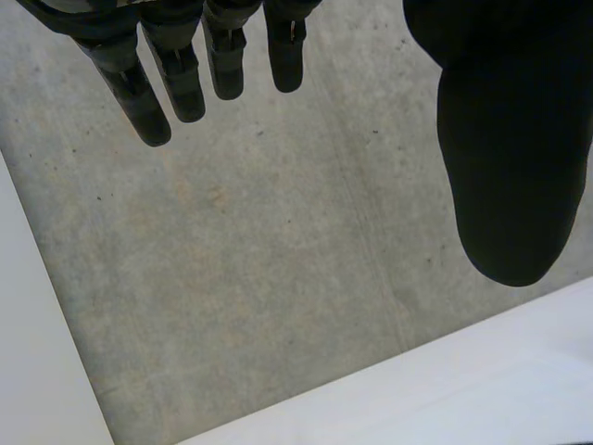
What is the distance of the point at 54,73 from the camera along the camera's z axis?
0.631 metres

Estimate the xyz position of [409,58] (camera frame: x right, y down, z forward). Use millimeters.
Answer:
(216, -323, 700)

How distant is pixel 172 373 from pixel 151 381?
4.1 cm

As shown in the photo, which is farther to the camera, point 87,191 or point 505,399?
point 87,191

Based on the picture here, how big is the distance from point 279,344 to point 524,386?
399mm

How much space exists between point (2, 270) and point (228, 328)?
1.198ft

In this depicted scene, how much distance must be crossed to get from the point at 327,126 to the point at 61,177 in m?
0.487

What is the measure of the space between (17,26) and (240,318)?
0.641 metres

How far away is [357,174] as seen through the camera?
698 mm

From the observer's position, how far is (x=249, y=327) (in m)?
0.684

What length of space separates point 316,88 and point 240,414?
0.633 metres

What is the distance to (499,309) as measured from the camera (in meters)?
0.739

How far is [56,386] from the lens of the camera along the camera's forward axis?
1.846 feet

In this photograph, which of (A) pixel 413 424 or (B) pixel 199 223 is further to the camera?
(B) pixel 199 223

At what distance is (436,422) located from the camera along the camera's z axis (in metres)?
0.495

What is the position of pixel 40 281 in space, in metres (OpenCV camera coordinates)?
(-0.435, 0.095, 0.610)

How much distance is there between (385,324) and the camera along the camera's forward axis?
2.339 ft

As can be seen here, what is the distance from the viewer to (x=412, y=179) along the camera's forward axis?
2.331 feet

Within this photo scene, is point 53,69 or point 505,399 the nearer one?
point 505,399

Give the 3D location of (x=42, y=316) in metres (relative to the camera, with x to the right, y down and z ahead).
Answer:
(-0.420, 0.150, 0.593)

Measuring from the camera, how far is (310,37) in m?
0.681
